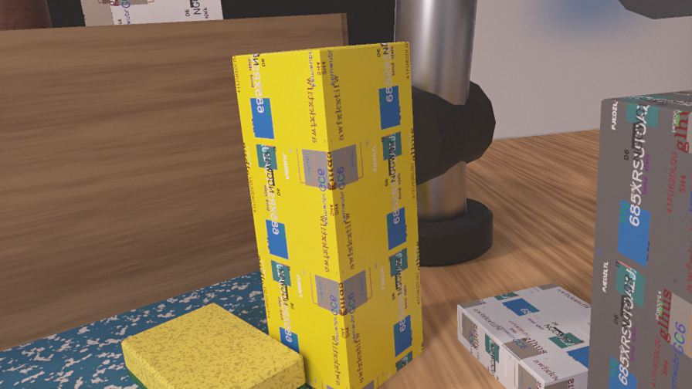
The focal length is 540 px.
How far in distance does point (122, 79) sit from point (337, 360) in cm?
27.1

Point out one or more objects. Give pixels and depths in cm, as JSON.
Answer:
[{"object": "box", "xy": [530, 337], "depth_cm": 31.6}]

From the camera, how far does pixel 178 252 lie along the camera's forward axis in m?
0.466

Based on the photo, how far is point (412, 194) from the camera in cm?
32.5

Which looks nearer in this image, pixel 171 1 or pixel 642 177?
pixel 642 177

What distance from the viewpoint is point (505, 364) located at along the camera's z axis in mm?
311

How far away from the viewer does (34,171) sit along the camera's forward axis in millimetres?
394

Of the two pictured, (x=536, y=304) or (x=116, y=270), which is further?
(x=116, y=270)

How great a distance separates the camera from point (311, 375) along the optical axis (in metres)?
0.328

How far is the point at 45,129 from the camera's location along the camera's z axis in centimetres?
39.3

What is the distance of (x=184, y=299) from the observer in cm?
46.4

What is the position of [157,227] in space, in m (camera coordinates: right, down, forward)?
(-0.158, 0.028, 0.452)

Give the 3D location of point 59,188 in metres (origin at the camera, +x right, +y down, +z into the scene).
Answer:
(-0.216, -0.004, 0.406)

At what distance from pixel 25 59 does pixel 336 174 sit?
10.17 inches

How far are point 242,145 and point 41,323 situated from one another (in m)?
0.213

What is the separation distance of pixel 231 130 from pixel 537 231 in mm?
323

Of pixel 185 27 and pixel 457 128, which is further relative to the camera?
pixel 457 128

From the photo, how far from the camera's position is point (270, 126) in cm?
29.4
